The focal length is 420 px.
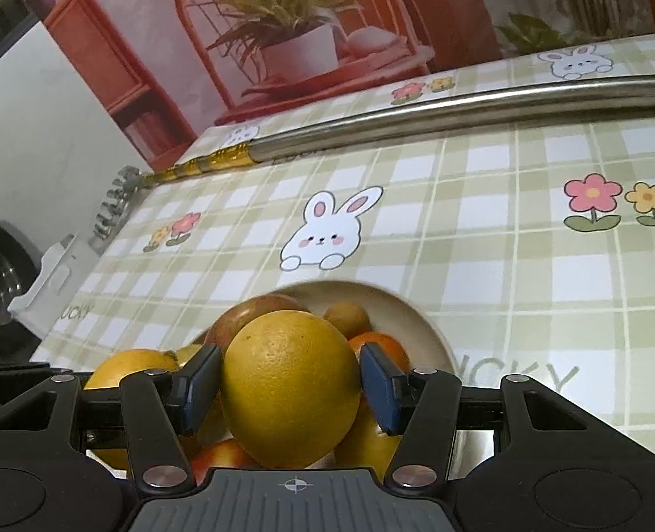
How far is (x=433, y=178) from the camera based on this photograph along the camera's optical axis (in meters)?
0.326

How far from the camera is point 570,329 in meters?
0.193

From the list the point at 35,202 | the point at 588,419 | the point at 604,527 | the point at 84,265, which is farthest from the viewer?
the point at 35,202

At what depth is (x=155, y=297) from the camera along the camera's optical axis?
386 millimetres

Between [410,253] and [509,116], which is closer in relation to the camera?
[410,253]

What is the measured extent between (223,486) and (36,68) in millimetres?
1510

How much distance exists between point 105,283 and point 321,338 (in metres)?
0.428

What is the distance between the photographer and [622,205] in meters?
0.221

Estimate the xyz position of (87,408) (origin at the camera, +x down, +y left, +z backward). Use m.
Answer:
(0.032, 0.053, -0.080)

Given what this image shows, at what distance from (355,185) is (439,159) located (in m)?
0.076

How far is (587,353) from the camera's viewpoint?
0.588 ft

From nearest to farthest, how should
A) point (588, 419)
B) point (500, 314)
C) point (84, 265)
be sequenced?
point (588, 419), point (500, 314), point (84, 265)

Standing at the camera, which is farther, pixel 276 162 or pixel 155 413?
pixel 276 162

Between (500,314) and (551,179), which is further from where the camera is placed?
(551,179)

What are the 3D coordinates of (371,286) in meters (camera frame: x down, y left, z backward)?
(0.011, -0.025, -0.238)

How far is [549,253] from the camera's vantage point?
22.9 centimetres

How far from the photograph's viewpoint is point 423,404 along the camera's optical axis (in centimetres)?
8.4

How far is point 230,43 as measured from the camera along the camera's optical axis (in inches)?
27.45

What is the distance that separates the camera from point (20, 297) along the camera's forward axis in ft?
3.602

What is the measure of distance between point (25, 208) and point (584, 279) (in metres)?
1.668

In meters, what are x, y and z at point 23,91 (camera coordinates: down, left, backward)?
(-0.583, 1.005, -1.062)

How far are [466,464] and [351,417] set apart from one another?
0.080m

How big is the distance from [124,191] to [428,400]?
69.4cm
